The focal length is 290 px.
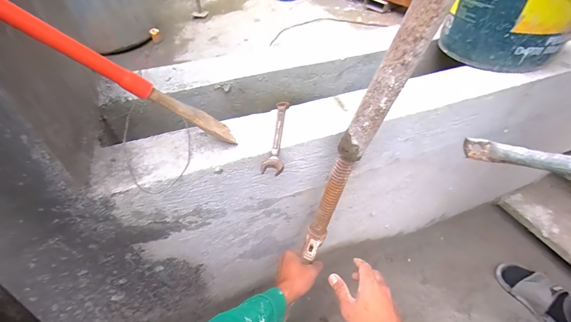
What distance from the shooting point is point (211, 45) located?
6.062 feet

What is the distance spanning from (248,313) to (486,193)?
937mm

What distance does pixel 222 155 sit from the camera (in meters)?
0.468

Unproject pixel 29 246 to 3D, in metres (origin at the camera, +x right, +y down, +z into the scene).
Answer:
(-0.362, 0.121, 0.411)

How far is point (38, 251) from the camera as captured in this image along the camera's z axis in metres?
0.424

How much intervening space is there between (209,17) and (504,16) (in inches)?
79.90

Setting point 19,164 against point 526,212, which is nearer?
point 19,164

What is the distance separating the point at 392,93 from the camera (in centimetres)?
38.4

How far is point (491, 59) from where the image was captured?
0.640m

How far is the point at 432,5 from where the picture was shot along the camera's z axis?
0.316 meters

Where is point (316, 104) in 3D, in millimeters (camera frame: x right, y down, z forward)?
(61, -112, 572)

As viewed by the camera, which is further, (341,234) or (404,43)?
(341,234)

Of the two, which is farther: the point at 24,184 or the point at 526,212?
the point at 526,212

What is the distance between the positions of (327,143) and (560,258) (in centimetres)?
93.7

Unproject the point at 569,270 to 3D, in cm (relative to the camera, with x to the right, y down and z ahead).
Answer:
(87.4, 33.7, 87.0)

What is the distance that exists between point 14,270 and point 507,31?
0.970 m

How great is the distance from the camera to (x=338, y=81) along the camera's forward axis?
2.541 ft

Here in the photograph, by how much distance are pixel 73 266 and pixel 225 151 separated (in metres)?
0.312

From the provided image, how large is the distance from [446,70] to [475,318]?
69.0 centimetres

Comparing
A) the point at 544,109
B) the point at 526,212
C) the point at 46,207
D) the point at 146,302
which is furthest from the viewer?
the point at 526,212

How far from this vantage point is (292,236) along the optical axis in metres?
0.672

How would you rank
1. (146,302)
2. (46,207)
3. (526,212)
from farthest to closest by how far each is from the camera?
(526,212), (146,302), (46,207)

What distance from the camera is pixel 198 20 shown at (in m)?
2.109
